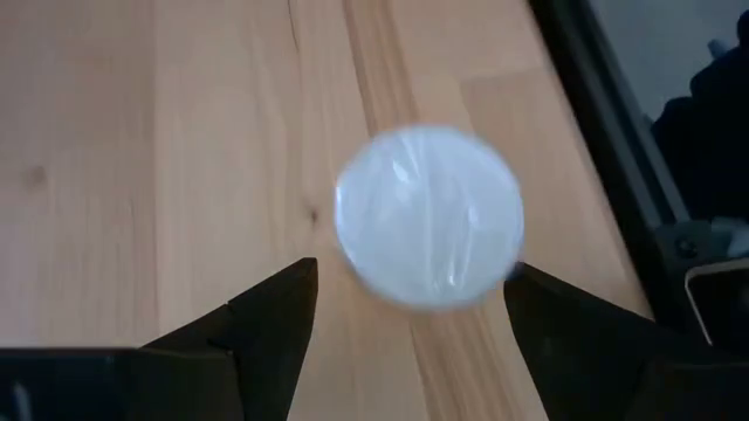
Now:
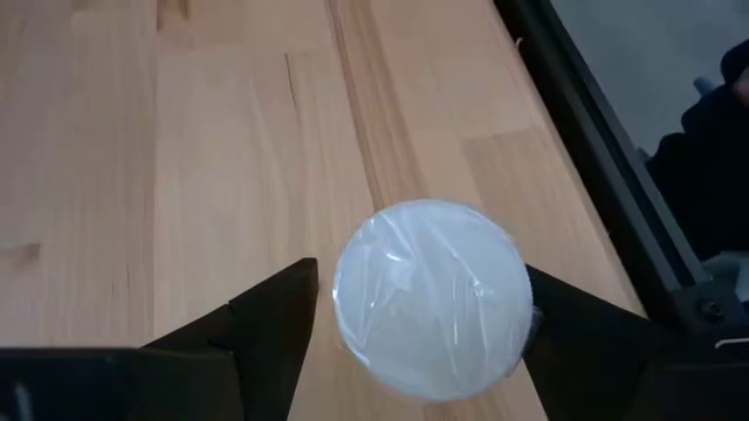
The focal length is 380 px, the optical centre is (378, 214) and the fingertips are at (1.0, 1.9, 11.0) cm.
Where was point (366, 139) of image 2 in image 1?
[366, 82]
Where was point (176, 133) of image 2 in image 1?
[174, 69]
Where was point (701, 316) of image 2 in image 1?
[679, 252]
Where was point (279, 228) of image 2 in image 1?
[276, 169]
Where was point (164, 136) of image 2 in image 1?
[162, 71]
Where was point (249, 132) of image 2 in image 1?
[249, 73]
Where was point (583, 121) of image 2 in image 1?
[587, 71]
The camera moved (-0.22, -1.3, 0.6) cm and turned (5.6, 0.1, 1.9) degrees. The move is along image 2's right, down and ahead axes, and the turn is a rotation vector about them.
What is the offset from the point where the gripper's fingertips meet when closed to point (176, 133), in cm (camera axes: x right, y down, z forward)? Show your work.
Same point in image 1: (174, 69)
Lens distortion: small, but the shift is too small to rely on once the turn is undone
Depth by eye ~ 19.8 cm
Right of the camera = (x - centre x) * depth / focal length = (176 - 378) * 19.8 / 380 = -10.5 cm
Down from the camera = (y - centre y) * depth / focal length = (133 - 214) * 19.8 / 380 = -4.2 cm
Offset = (right, down, depth) - fingertips = (-10.5, -4.2, 19.8) - (1.0, 1.9, 11.0) = (-11.5, -6.1, 8.8) cm
Between the fingers? no
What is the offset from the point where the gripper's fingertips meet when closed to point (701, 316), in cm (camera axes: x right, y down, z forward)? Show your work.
Same point in image 1: (679, 252)
Lens distortion: small
Without the rotation = (679, 252) rotated by (-5.6, -0.1, -1.9) degrees = (684, 280)
Parallax in y = 280 - 316 = -36 px
Pixels from centre = 280 - 214 = 66 px
Depth = (focal length * move down - pixels from centre * move ahead) / parallax = (380 * (-1.3) - 66 * 0.6) / (-36) = (-494 - 39.6) / (-36) = -533.6 / (-36) = 14.8 cm
Right of the camera ~ 12.8 cm
Down from the camera ~ 4.0 cm
Offset = (right, down, depth) - fingertips = (12.8, 4.0, 14.8) - (1.0, 1.9, 11.0) = (11.8, 2.1, 3.8) cm
Between the fingers? no
